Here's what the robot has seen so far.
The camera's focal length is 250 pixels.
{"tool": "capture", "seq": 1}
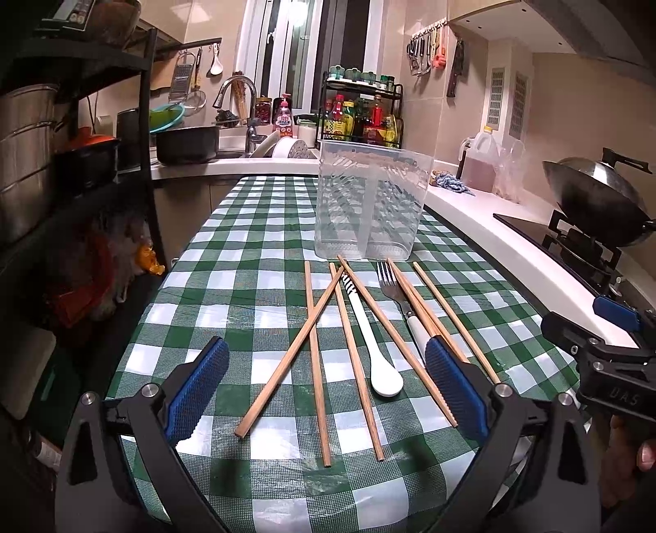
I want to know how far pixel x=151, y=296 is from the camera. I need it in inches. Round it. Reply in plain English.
It's roughly 27 inches from the lens.
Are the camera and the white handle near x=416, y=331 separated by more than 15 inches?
no
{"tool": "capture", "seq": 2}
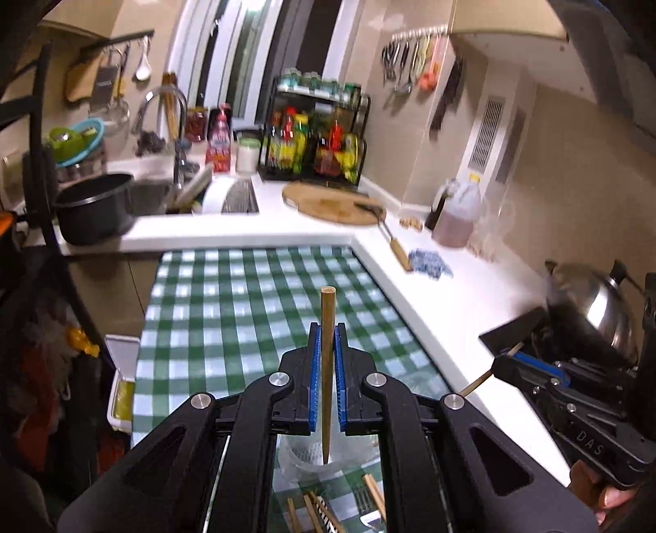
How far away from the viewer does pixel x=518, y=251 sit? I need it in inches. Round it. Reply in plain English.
Close to 29 inches.
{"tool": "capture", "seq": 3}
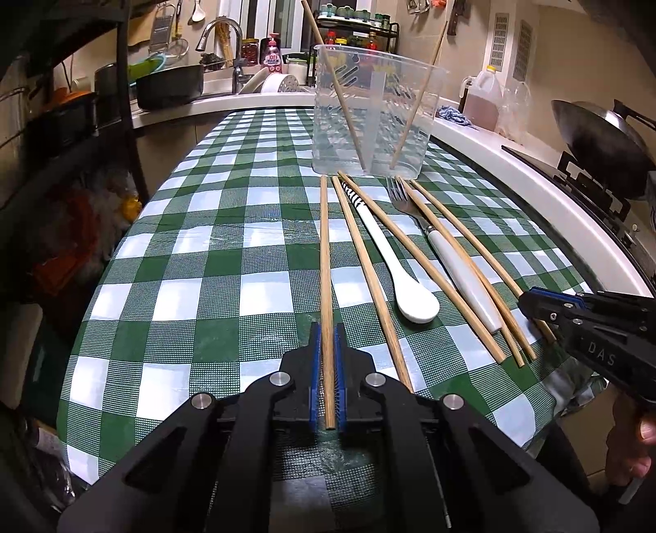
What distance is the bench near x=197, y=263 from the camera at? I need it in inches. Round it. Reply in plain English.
6 inches or so.
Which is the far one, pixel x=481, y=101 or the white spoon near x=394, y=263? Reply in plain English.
Pixel x=481, y=101 sits farther back.
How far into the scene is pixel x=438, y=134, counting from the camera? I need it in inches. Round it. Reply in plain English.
The camera is 18 inches from pixel x=438, y=134.
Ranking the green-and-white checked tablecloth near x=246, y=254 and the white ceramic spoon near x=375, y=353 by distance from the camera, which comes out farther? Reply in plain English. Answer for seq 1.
That would be the green-and-white checked tablecloth.
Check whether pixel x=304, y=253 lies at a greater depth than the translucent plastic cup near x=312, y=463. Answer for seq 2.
yes
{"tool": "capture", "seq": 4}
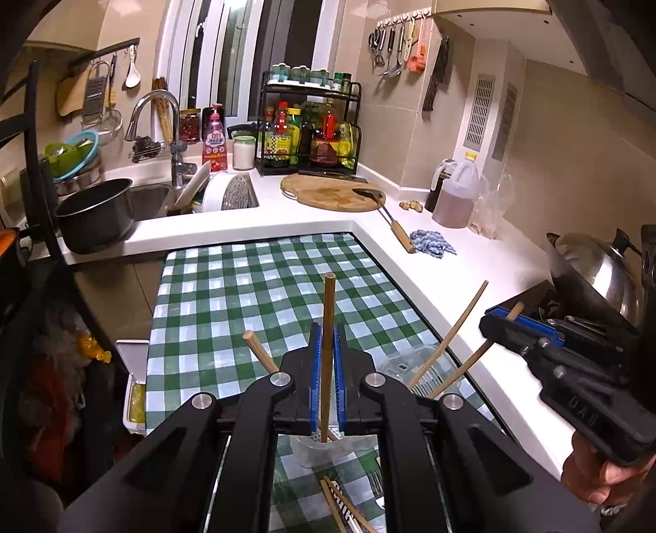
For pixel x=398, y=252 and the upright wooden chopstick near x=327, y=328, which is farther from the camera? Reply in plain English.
Pixel x=398, y=252 is farther.
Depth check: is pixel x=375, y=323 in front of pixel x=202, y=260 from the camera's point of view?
yes
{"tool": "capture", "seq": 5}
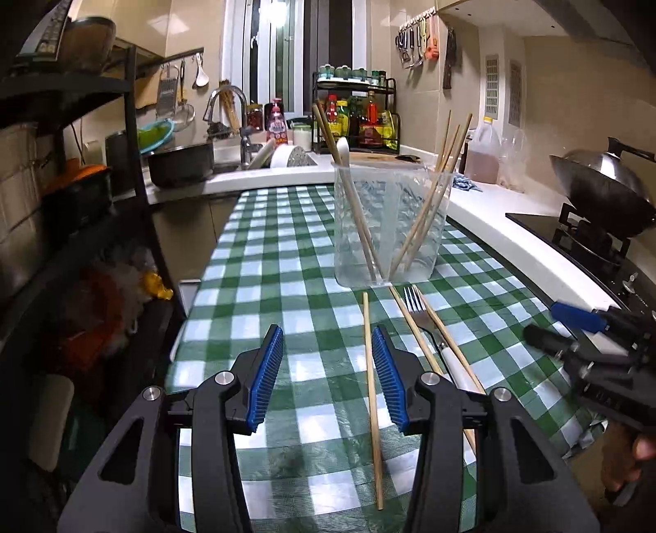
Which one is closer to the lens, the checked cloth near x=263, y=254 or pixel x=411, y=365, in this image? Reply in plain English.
Closer: pixel x=411, y=365
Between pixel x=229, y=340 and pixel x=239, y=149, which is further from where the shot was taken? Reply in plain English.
My answer is pixel x=239, y=149.
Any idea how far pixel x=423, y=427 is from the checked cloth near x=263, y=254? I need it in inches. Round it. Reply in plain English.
Straight line: 15 inches.
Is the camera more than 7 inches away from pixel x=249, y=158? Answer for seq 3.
yes
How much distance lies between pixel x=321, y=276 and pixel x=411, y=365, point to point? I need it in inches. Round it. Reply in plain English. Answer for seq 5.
~10 inches
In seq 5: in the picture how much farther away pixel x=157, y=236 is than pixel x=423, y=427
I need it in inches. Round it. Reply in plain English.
Estimated 26 inches.
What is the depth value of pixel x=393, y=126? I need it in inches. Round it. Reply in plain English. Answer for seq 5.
I'd estimate 42 inches.
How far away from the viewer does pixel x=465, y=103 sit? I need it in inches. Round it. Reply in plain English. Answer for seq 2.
The camera is 25 inches from pixel x=465, y=103.
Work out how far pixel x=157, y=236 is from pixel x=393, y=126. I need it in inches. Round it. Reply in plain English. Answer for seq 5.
Around 44 inches, point to point.
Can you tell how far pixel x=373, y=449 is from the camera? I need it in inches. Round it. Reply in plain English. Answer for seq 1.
Roughly 5 inches from the viewpoint.
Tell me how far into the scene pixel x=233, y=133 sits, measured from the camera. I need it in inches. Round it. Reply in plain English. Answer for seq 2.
Maybe 36 inches.
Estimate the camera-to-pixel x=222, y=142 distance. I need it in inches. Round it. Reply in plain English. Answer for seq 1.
Its depth is about 42 inches.
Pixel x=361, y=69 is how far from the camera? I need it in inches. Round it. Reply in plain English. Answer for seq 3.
About 8 inches.
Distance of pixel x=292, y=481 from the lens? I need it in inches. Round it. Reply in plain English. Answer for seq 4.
8 inches.
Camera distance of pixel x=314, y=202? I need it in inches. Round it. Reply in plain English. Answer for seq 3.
It's about 9 inches away.
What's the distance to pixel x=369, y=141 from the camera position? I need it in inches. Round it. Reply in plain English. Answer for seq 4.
I'd estimate 36 inches.
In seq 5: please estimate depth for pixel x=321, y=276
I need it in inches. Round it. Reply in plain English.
14 inches from the camera.
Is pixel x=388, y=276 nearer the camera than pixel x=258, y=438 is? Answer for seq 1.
no
